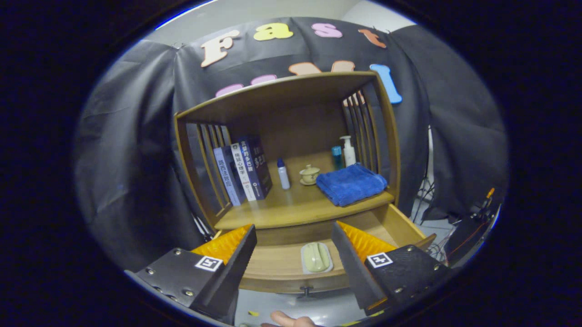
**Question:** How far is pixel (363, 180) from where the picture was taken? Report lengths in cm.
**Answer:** It's roughly 40.5 cm from the lens.

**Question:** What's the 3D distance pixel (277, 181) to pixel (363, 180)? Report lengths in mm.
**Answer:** 407 mm

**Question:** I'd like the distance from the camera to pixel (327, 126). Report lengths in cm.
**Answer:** About 63.1 cm from the camera.

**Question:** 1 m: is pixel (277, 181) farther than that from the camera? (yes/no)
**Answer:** No

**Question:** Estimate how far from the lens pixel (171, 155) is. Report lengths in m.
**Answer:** Its depth is about 0.550 m.

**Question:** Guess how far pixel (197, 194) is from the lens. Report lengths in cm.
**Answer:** Its depth is about 32.5 cm.

